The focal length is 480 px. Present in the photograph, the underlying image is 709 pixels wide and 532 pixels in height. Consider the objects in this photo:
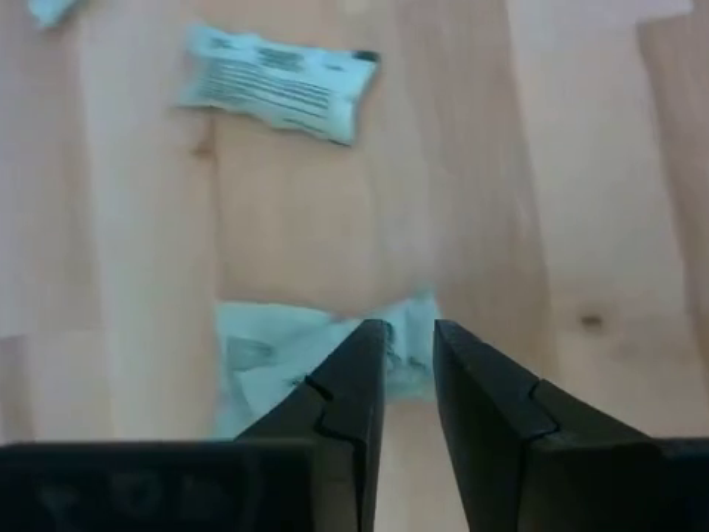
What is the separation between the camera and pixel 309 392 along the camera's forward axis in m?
0.072

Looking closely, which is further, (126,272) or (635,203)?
(126,272)

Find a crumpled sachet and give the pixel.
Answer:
(302, 362)

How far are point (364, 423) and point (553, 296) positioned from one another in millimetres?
76

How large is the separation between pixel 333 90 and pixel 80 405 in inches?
4.89

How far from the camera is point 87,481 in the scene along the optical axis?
0.036 metres

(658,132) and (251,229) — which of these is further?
(251,229)

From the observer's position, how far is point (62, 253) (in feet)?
0.517

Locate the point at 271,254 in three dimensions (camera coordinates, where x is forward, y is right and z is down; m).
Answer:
(0.140, -0.024, -0.003)

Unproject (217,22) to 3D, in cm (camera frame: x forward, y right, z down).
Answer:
(14.6, -4.1, -7.4)

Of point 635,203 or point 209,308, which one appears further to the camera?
point 209,308

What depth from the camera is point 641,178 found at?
4.55 inches

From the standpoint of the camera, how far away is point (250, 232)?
0.142 metres

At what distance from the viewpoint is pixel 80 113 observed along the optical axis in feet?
0.516

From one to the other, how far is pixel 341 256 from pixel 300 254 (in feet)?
0.040

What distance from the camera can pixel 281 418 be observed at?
0.064 m

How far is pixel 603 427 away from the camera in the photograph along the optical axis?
62 mm
